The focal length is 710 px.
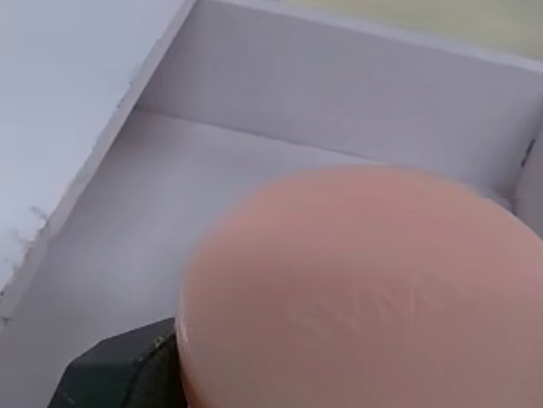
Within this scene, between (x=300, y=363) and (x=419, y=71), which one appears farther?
(x=419, y=71)

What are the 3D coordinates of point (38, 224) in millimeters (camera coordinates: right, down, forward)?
(-38, 4, 119)

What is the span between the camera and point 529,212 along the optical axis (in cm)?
18.1

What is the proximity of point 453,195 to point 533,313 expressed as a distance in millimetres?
22

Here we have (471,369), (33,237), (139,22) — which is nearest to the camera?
(471,369)

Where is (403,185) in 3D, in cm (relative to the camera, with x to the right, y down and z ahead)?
(2.0, -0.3, 10.7)

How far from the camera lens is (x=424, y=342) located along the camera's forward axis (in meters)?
0.088

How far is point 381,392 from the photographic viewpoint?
3.28 inches

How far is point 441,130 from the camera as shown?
0.648 ft

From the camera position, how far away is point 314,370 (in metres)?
0.085

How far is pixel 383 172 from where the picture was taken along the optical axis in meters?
0.109

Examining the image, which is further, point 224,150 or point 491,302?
point 224,150

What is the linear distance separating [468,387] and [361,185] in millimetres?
36

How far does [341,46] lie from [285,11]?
1.7 centimetres

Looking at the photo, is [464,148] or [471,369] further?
[464,148]

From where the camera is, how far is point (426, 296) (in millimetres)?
93

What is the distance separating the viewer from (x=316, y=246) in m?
0.099

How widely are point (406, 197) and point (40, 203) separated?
0.062 meters

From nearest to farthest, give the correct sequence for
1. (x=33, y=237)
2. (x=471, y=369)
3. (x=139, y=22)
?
1. (x=471, y=369)
2. (x=33, y=237)
3. (x=139, y=22)

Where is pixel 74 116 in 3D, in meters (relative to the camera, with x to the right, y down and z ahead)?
(-0.038, -0.017, 0.144)

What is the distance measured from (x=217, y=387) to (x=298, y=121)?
0.426 ft

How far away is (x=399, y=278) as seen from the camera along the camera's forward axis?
0.095m
